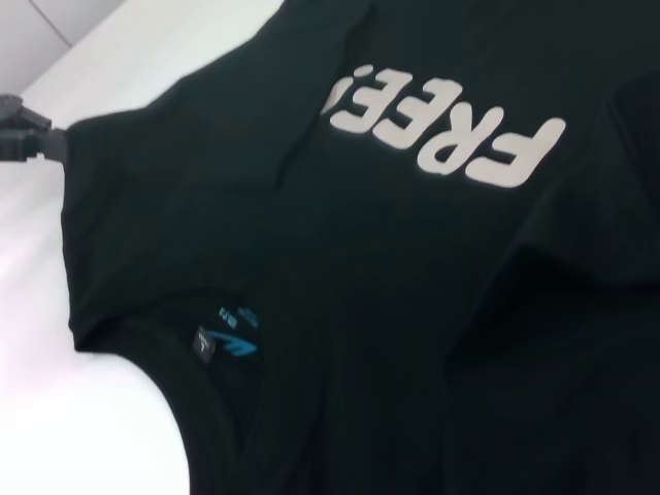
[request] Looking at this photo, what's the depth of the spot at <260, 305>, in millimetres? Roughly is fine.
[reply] 335 mm.
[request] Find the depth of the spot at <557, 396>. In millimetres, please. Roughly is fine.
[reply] 237 mm.
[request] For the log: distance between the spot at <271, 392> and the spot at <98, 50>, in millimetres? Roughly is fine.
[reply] 533 mm.
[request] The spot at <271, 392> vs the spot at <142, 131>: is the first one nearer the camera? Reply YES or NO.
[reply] YES.
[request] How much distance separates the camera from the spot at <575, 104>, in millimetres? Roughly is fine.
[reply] 322 mm.
